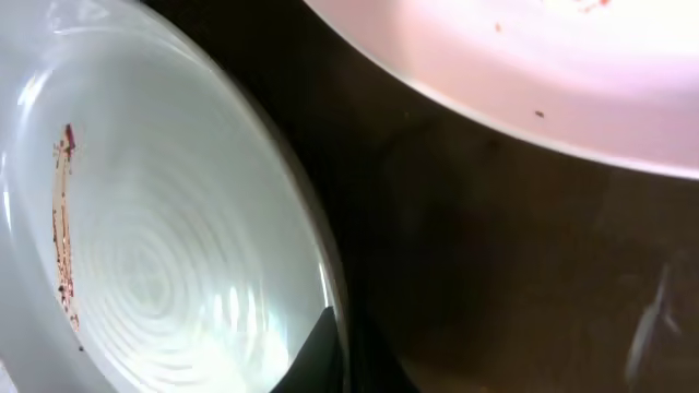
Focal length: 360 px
The estimated depth of the spot at x=635, y=96 from the camera is 6.5 cm.
Relative to the camera, the spot at x=298, y=163 sits at a depth of 10.1 cm.
Given the spot at x=99, y=74 and the spot at x=484, y=115, the farther one from the lens is the spot at x=99, y=74.
